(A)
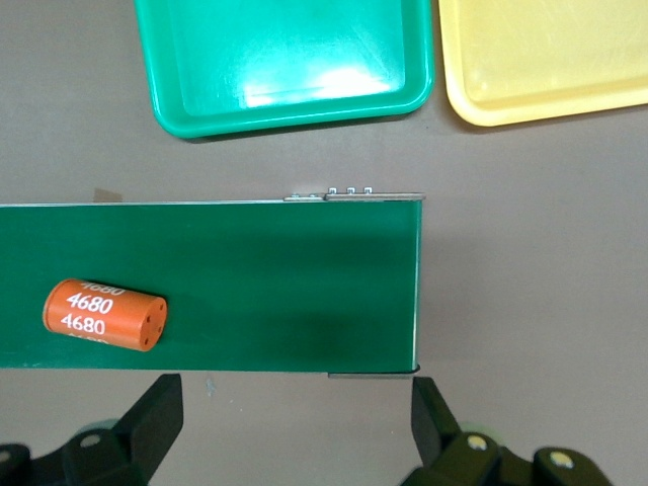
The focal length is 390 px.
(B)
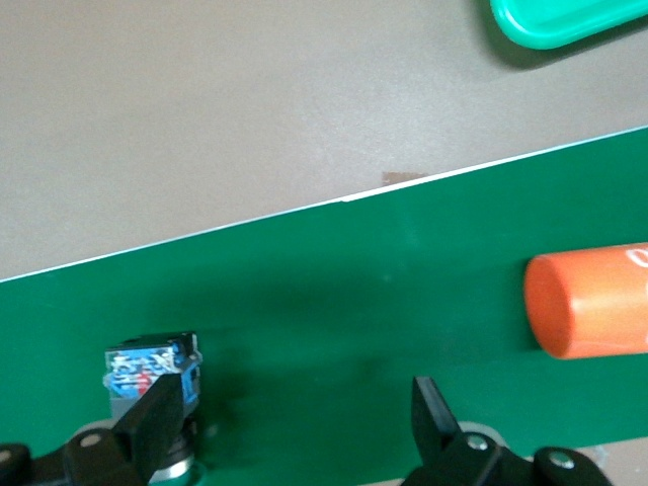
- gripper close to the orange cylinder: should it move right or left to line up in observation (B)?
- right
